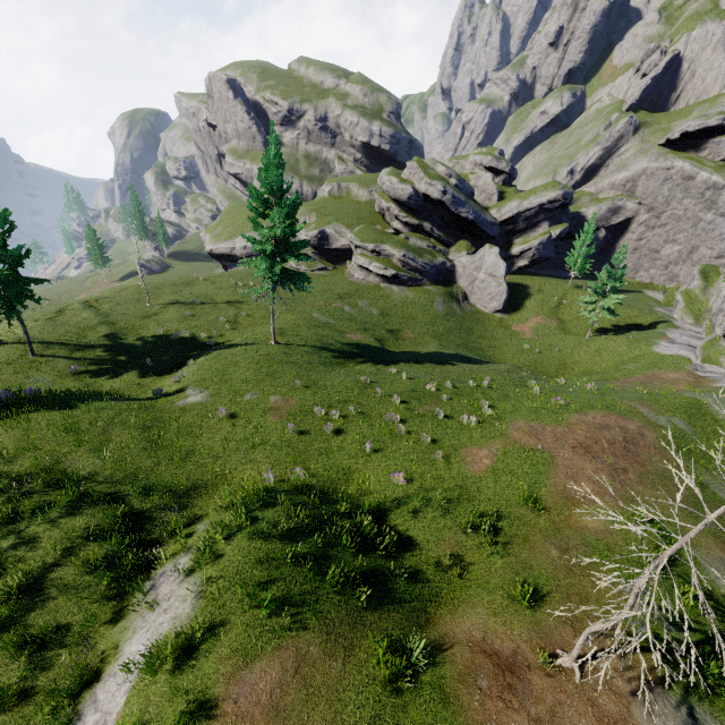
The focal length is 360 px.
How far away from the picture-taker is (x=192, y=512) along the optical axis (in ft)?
48.5

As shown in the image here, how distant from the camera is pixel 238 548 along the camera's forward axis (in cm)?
1142

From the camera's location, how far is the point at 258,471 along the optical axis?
1638 cm

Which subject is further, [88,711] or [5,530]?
[5,530]

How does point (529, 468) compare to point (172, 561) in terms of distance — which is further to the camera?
point (529, 468)

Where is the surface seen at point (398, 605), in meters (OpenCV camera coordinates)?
(1.09, 7.42, 11.06)

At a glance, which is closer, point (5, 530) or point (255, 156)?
point (5, 530)

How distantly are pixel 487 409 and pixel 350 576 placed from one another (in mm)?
13645

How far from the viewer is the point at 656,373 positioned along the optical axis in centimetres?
3141

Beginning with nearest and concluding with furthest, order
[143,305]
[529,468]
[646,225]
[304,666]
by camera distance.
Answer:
[304,666] < [529,468] < [143,305] < [646,225]

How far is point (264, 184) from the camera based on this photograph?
24.4 metres

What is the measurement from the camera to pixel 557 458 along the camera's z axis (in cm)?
1744

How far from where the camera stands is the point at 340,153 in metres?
69.4

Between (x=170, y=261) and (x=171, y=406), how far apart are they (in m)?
67.4

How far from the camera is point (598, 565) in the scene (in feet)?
39.9

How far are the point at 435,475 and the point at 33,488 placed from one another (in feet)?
54.3

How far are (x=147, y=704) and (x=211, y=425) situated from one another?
12.6 meters

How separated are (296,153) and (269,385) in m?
61.2

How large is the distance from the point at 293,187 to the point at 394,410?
58521 mm

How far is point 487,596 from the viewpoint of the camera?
11.2 m

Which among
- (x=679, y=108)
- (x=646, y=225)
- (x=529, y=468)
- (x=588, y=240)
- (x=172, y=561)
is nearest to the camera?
(x=172, y=561)

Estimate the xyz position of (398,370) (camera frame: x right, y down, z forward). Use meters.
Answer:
(2.89, 0.69, 29.39)

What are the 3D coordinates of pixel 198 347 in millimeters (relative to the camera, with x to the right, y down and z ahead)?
(-14013, -1309, 31031)
